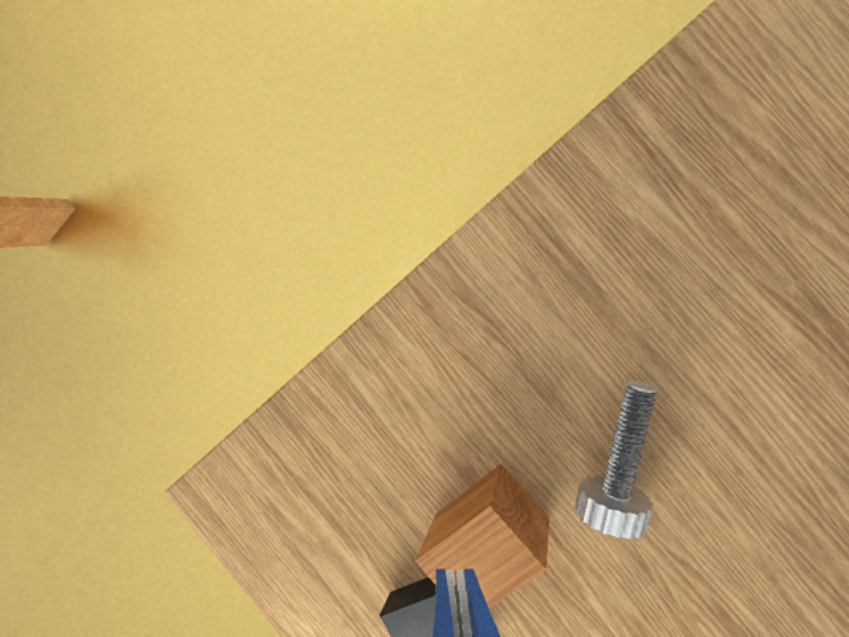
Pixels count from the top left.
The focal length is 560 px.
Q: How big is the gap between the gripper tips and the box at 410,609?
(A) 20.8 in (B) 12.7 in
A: (B) 12.7 in
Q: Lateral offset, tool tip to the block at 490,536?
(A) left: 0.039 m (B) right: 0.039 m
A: (B) right: 0.039 m
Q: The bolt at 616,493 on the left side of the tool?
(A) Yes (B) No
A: (B) No
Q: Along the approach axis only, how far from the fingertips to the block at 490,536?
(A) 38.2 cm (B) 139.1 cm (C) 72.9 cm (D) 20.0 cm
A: (D) 20.0 cm
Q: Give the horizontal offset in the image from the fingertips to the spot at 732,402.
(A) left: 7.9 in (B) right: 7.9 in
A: (B) right: 7.9 in
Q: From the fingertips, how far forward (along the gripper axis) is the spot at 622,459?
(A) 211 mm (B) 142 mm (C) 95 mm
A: (A) 211 mm
